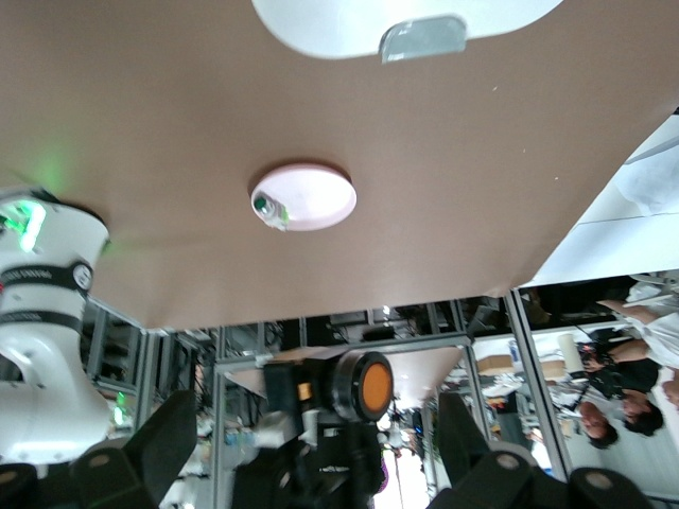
> Is the spot at x=418, y=144 at a shallower depth than the spot at x=570, y=70? Reply YES or NO.
NO
> For this image, determine the depth of the spot at x=527, y=183. (Unit: cm) A rough figure will do. Spell it out.
seventy-seven centimetres
> Next: the spot at x=25, y=264 or the spot at x=169, y=405, which is closer to the camera?
the spot at x=169, y=405
